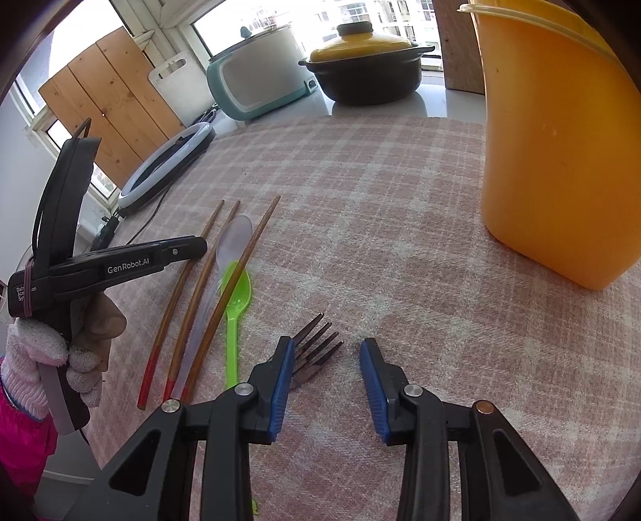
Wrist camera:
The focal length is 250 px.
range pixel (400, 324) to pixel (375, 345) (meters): 0.023
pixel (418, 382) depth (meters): 0.109
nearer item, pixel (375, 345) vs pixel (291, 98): pixel (375, 345)
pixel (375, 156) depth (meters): 0.201
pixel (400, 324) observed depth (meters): 0.127
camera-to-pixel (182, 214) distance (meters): 0.266
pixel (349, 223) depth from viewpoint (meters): 0.171
